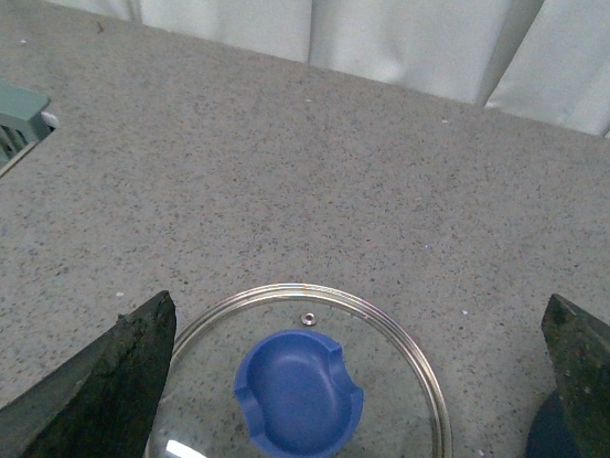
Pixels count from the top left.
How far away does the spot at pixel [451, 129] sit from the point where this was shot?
423 mm.
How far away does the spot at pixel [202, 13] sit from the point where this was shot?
469 mm.
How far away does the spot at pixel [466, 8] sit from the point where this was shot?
387 mm.
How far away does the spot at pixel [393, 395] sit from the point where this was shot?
252 mm.
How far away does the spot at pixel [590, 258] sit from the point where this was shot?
333 mm.
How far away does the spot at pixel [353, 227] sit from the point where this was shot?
334 mm.
